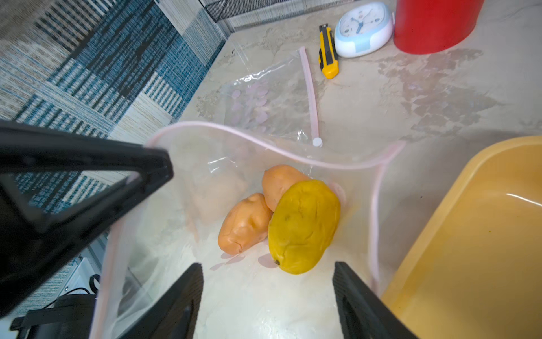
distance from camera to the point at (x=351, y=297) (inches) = 3
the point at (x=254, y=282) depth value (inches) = 11
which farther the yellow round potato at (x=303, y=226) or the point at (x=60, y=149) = yellow round potato at (x=303, y=226)
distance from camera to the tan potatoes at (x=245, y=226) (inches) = 10
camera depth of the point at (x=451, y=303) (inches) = 7
